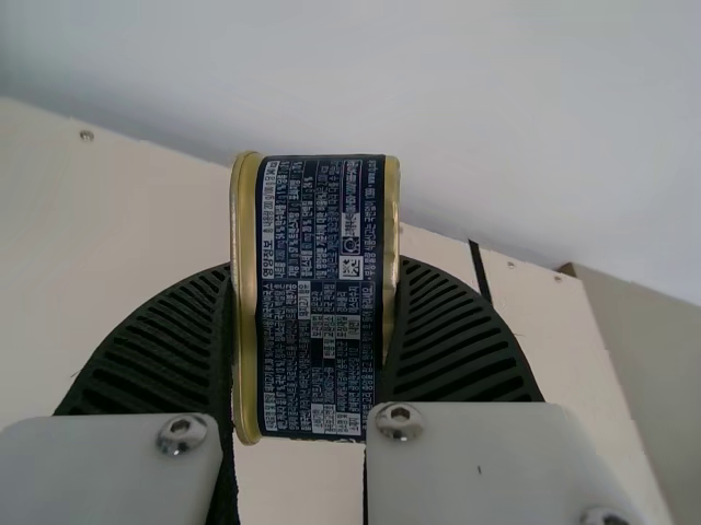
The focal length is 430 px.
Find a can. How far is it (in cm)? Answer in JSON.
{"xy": [318, 296], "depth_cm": 11.4}
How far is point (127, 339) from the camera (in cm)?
9.3
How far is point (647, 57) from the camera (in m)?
0.50
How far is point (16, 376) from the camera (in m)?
0.36
